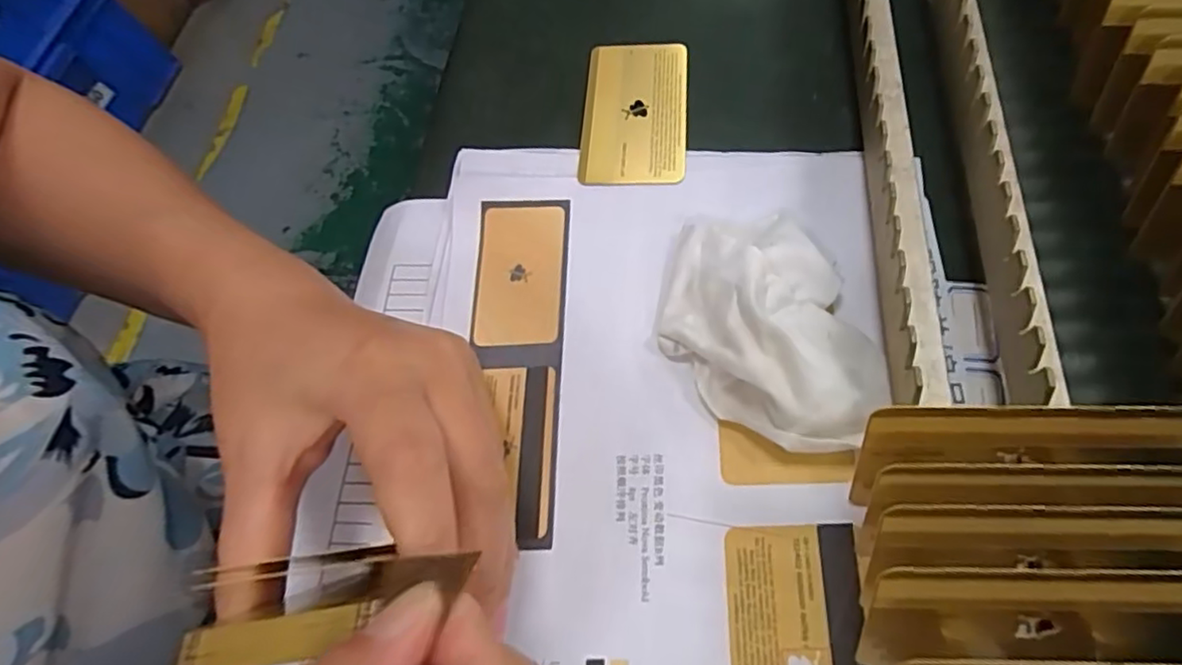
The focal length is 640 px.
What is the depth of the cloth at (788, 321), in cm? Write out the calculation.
Edges: (782, 215), (782, 449)
Physical size: about 9.0 cm
Size in pixels = 449 - 215 = 234 px
Depth = focal length * physical size / size in pixels = 640 * 9.0 / 234 = 24.6 cm
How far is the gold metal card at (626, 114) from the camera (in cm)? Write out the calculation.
Edges: (633, 45), (633, 184)
Physical size: about 6.8 cm
Size in pixels = 184 - 45 = 139 px
Depth = focal length * physical size / size in pixels = 640 * 6.8 / 139 = 31.3 cm
